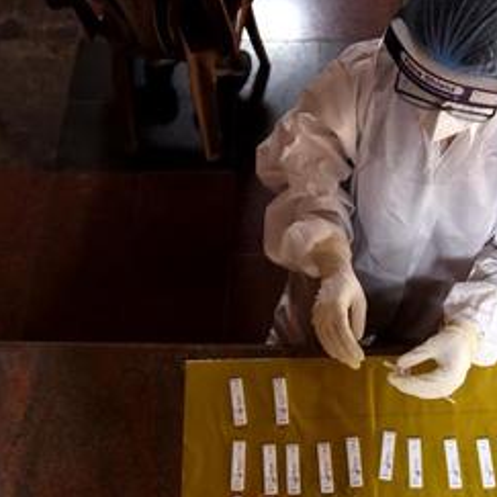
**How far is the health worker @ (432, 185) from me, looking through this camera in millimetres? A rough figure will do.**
Its depth is about 1231 millimeters.

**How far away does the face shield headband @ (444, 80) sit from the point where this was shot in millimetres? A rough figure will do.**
1078 millimeters.

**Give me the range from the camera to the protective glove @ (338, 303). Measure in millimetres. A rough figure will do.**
Roughly 1180 millimeters from the viewpoint.

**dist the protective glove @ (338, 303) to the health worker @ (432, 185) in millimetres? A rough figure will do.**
It's about 230 millimeters.

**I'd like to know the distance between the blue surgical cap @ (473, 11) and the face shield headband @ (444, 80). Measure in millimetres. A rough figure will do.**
Somewhere around 94 millimeters.

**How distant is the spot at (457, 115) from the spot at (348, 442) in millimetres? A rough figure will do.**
Somewhere around 489 millimeters.

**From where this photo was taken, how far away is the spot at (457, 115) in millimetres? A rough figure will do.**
Its depth is about 1110 millimeters.

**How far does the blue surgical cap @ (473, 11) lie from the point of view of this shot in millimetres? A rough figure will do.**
That's 1034 millimeters.

